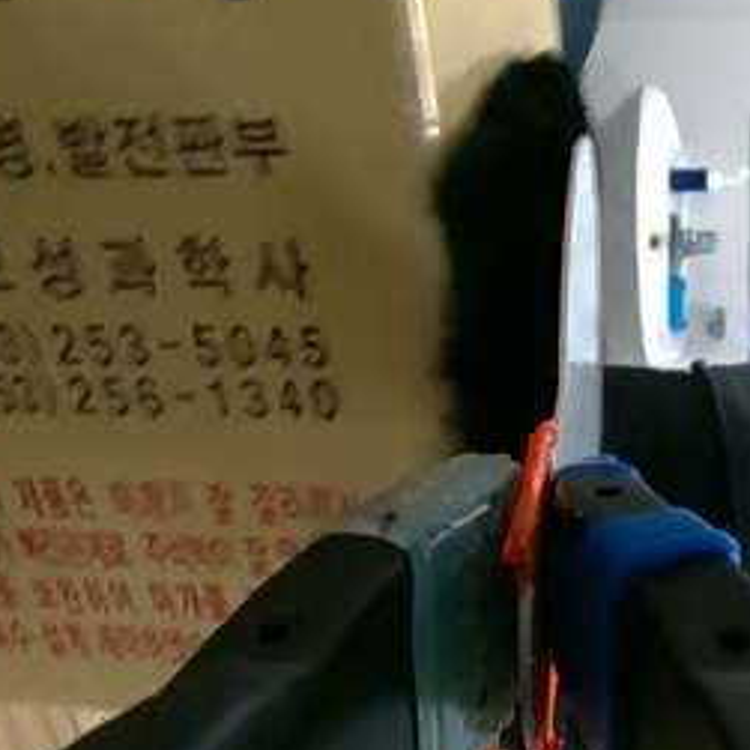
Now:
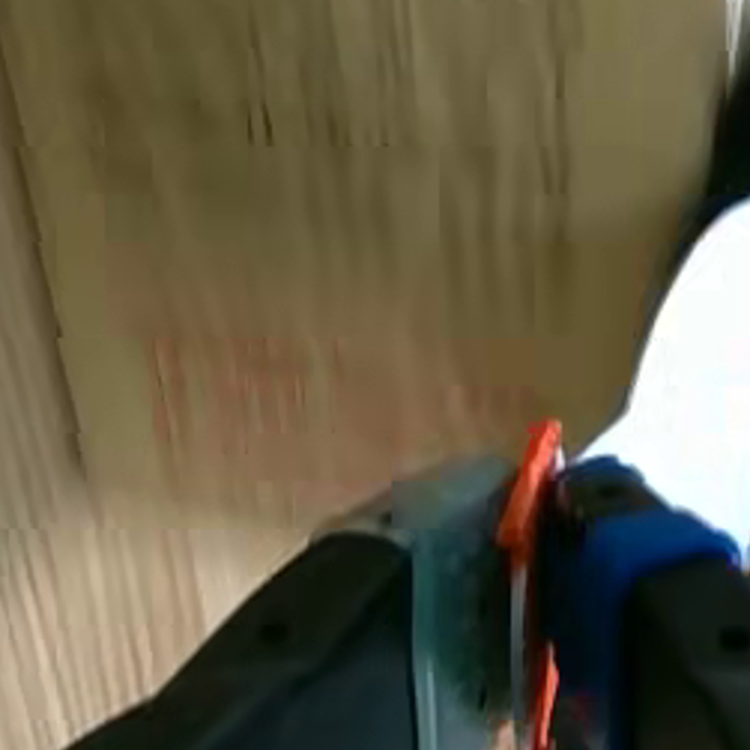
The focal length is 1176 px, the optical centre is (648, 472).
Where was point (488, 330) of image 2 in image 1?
[269, 450]
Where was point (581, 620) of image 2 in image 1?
on the gripper
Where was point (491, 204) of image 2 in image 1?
[239, 329]
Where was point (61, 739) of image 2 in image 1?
out of view
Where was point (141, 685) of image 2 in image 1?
out of view
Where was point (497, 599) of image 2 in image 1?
on the gripper
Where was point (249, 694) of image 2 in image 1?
on the gripper
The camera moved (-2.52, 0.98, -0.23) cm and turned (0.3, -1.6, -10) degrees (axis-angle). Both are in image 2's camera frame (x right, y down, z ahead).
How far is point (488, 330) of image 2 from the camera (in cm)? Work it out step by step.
In image 1: (269, 450)
Lens distortion: small
With the camera's turn undone = (269, 450) rotated by (-0.3, 1.6, 10) degrees = (314, 394)
Shift in x = 314 - 488 = -174 px
Pixels from centre = 314 - 648 = -334 px
Depth = (focal length * move right - pixels from centre * move ahead) / shift = (1176 * (-2.52) - (-334) * (-0.23)) / (-174) = (-2963.52 - 76.82) / (-174) = -3040.34 / (-174) = 17.5 cm
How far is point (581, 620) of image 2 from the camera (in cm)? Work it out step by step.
In image 1: it moves with the camera, so can't triangulate
Depth: about 10.4 cm
